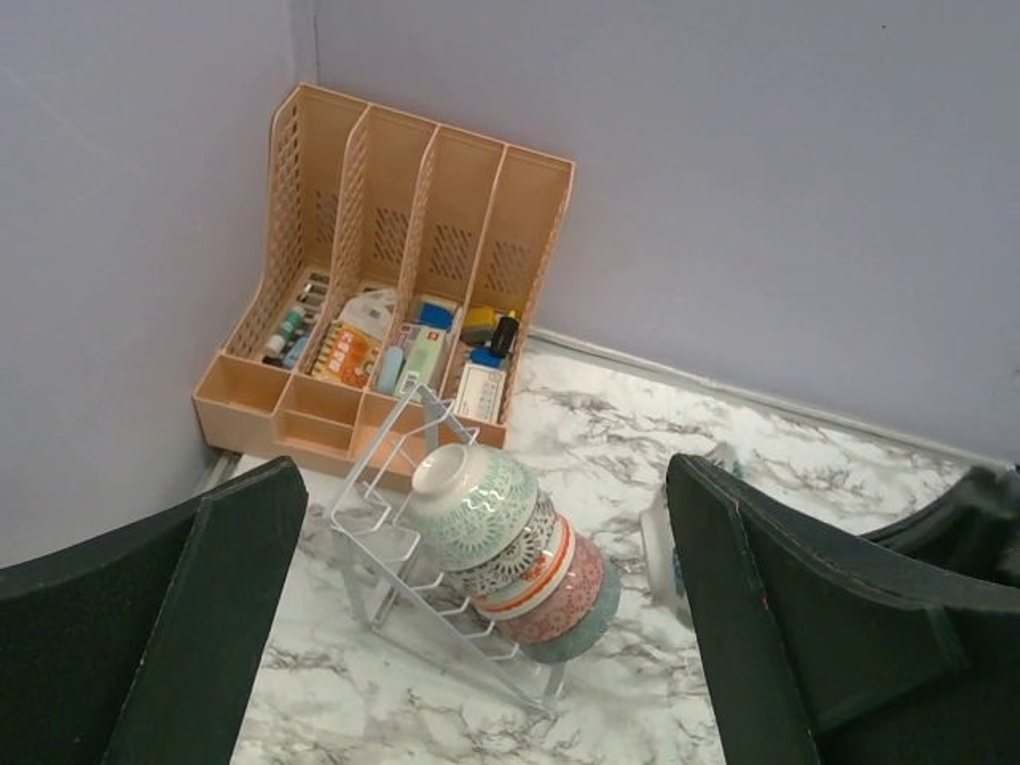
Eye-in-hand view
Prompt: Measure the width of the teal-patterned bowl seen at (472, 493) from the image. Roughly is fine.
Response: 97 mm

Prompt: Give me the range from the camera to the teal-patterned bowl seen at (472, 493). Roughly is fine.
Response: 478 mm

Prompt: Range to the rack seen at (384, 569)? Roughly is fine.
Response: 497 mm

